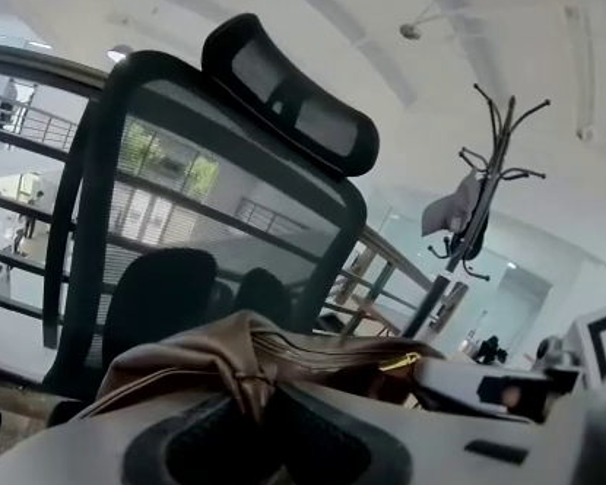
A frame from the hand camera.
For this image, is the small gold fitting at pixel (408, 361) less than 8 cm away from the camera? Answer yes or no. no
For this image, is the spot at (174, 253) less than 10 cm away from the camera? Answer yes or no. no
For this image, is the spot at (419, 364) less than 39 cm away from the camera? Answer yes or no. yes
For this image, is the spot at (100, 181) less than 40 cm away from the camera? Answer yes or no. yes
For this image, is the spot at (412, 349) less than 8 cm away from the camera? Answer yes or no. no
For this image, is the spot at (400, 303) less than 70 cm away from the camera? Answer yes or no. no
